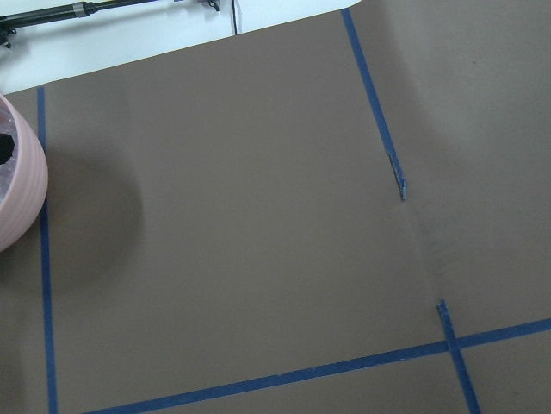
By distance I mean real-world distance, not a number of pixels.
Can you measure the point at (30, 397) to the point at (497, 131)?
56.0 cm
So how far away from us is the point at (259, 130) in this picture?
46.0 cm
Estimate the true distance between the point at (402, 347) and the point at (259, 130).
27.3 cm
Need depth of the point at (30, 397) from the camera.
40.9 cm
